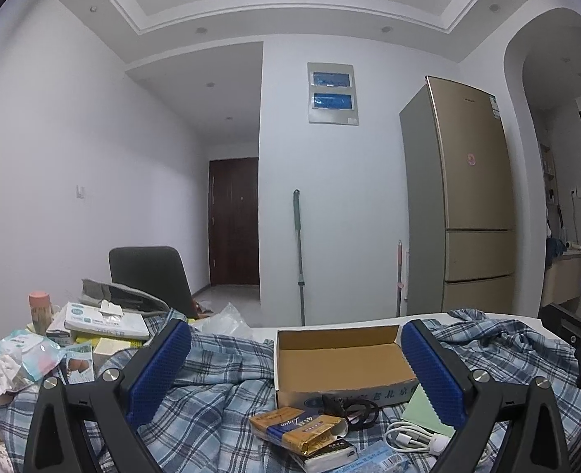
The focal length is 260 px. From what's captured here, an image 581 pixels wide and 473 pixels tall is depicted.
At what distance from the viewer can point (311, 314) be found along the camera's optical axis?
149.8 cm

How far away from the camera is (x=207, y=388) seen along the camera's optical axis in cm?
27.9

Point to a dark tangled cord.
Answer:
(352, 409)

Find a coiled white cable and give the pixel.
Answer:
[414, 438]

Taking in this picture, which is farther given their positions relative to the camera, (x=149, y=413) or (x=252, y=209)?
(x=252, y=209)

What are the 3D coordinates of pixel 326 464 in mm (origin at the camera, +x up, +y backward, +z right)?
(-184, -143, 28)

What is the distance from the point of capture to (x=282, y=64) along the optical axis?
148.8cm

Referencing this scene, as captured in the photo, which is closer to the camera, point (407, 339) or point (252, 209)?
point (407, 339)

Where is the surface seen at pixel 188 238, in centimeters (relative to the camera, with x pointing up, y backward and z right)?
(-1.7, -334.9, -142.5)

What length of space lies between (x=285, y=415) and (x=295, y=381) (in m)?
0.110

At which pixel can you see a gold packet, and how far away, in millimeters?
(297, 425), 185 millimeters

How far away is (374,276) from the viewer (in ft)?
4.908

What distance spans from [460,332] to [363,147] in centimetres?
133.9

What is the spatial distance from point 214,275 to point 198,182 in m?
1.581

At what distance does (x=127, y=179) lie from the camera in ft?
6.224

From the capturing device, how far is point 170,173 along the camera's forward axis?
9.072 ft

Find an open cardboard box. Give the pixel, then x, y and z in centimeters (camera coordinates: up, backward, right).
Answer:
(340, 361), at (-20.4, -37.5, 8.1)

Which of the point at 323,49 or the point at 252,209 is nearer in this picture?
the point at 323,49

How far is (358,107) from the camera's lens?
1.483 meters

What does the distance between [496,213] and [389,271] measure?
0.754 m

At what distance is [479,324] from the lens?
37.1 cm

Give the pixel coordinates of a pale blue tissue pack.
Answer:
(361, 471)
